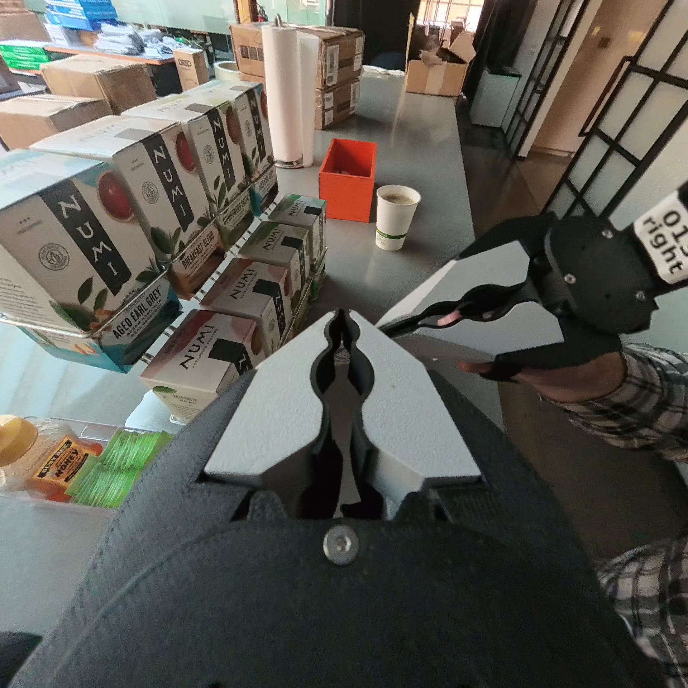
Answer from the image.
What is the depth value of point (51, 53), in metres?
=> 2.770 m
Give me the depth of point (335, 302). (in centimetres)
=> 52.6 cm
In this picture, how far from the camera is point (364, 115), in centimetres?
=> 132.7 cm
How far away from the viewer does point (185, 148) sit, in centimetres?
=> 25.7 cm
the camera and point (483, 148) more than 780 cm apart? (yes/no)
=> No
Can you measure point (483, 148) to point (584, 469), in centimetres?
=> 487.6 cm
